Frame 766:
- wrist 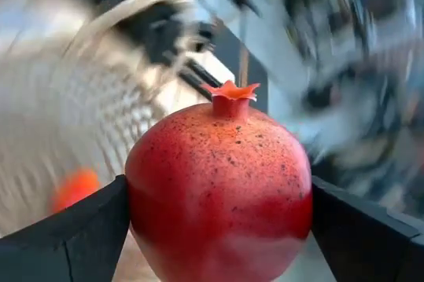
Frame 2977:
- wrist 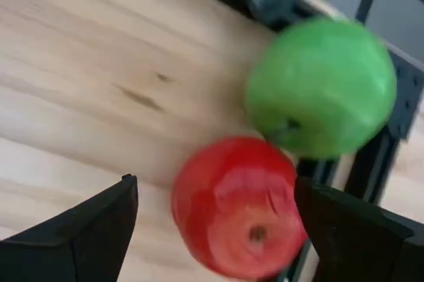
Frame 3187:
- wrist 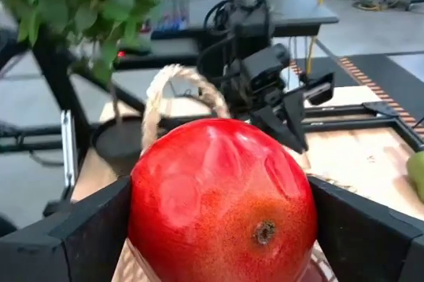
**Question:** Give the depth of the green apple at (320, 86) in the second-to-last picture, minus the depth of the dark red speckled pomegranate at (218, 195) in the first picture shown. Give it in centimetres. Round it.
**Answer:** 5 centimeters

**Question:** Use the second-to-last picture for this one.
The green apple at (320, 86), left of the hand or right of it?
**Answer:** Right

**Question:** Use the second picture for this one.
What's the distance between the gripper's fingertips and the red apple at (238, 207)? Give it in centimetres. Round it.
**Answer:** Approximately 3 centimeters

